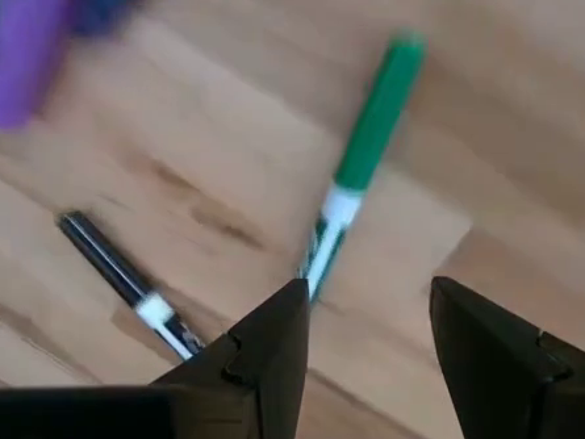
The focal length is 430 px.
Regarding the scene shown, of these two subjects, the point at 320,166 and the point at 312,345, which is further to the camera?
the point at 312,345

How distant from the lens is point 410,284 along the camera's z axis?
148mm

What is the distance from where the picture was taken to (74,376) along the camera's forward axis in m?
0.244

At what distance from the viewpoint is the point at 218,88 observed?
14.9cm

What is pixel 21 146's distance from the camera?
194 mm

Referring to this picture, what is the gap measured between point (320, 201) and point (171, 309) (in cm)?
8.8

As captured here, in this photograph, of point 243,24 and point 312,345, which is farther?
point 312,345

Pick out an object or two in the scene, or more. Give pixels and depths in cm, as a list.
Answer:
- green marker [358, 155]: 13.0 cm
- black marker [113, 262]: 18.4 cm

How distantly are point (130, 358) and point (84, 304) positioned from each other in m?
0.035

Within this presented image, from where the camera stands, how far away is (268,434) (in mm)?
67

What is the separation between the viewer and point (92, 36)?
0.158 meters

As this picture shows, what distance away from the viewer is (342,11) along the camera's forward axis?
125 millimetres

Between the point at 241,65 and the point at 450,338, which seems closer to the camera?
the point at 450,338

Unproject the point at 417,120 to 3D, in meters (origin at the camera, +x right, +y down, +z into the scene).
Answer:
(0.039, -0.031, 0.127)

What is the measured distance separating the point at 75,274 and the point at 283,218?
116 millimetres

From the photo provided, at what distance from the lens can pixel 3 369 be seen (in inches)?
10.51

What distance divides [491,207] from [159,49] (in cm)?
12.4

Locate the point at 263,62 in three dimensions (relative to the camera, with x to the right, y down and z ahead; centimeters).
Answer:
(-0.9, -5.1, 13.9)
